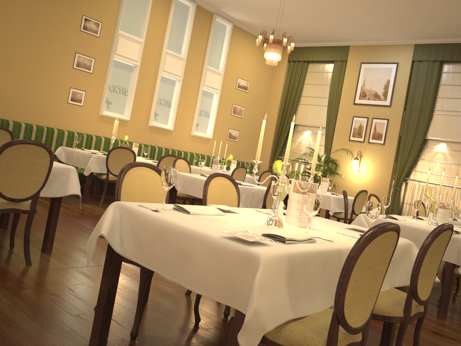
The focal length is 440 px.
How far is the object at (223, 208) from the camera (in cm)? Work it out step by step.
Opposite edges: (206, 205), (234, 208)
Real size: about 17.6 cm
Size in pixels = sqrt((234 - 206)^2 + (208 - 205)^2) = 28 px
Depth = focal length * real size / size in pixels = 440 * 17.6 / 28 = 276.6 cm
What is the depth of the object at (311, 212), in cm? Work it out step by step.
Opposite edges: (313, 193), (306, 233)
Real size: about 20.8 cm
Size in pixels = sqrt((313 - 306)^2 + (233 - 193)^2) = 41 px
Depth = focal length * real size / size in pixels = 440 * 20.8 / 41 = 223.2 cm
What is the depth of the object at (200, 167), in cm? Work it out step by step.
Opposite edges: (201, 159), (199, 175)
Real size: about 22.9 cm
Size in pixels = sqrt((201 - 199)^2 + (175 - 159)^2) = 16 px
Depth = focal length * real size / size in pixels = 440 * 22.9 / 16 = 629.8 cm
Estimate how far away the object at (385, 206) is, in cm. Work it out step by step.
Opposite edges: (387, 196), (383, 217)
Real size: about 22.7 cm
Size in pixels = sqrt((387 - 383)^2 + (217 - 196)^2) = 21 px
Depth = focal length * real size / size in pixels = 440 * 22.7 / 21 = 475.6 cm
